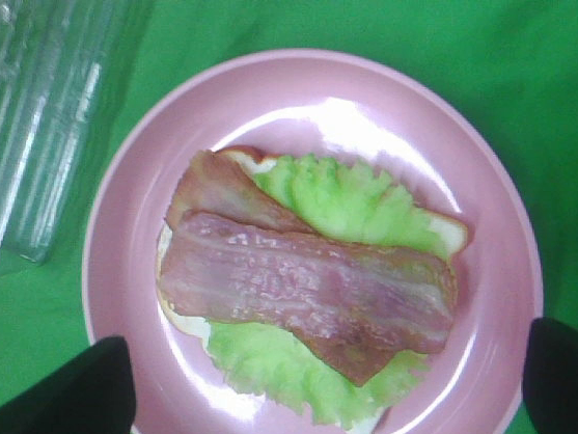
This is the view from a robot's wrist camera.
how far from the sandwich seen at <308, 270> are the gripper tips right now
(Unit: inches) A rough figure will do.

4 inches

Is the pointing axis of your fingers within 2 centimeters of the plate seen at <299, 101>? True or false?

false

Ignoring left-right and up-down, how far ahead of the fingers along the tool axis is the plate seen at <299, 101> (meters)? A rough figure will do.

0.14 meters

